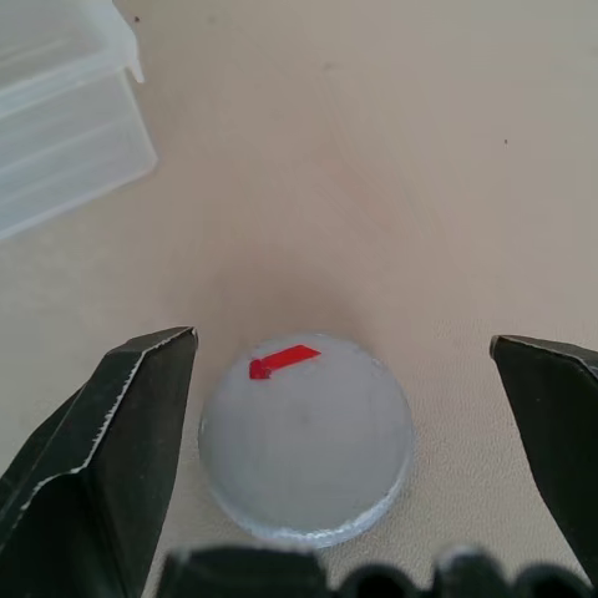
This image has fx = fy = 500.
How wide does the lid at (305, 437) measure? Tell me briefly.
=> About 0.045 meters.
